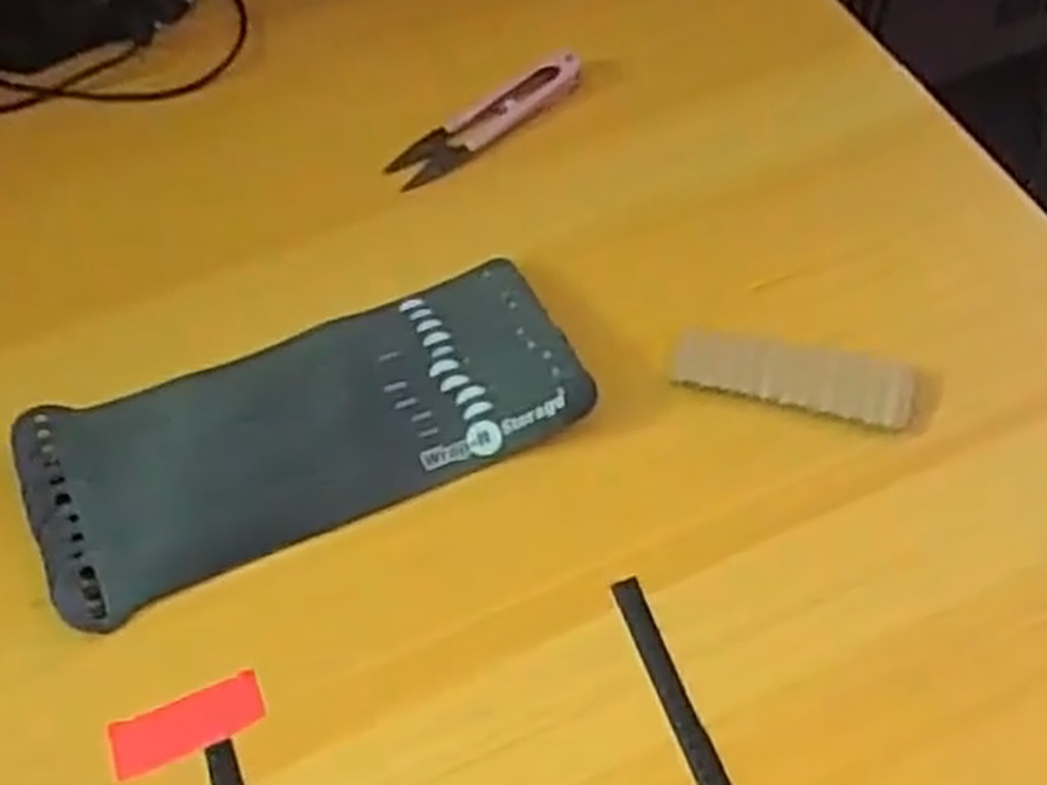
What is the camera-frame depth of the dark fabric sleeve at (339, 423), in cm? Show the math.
Edges: (32, 536), (547, 313)
Real size across the view ≈ 20.7 cm
Size in the image = √((547 - 32)² + (536 - 313)²) = 561 px
Focal length ≈ 1080 px
Distance = focal length × real size / size in the image = 1080 × 20.7 / 561 = 39.9 cm
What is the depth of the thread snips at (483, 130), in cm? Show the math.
Edges: (385, 174), (576, 55)
Real size across the view ≈ 9.9 cm
Size in the image = √((576 - 385)² + (174 - 55)²) = 225 px
Distance = focal length × real size / size in the image = 1080 × 9.9 / 225 = 47.5 cm
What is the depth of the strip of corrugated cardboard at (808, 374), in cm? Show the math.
Edges: (674, 349), (915, 402)
Real size across the view ≈ 9.1 cm
Size in the image = √((915 - 674)² + (402 - 349)²) = 247 px
Distance = focal length × real size / size in the image = 1080 × 9.1 / 247 = 39.8 cm
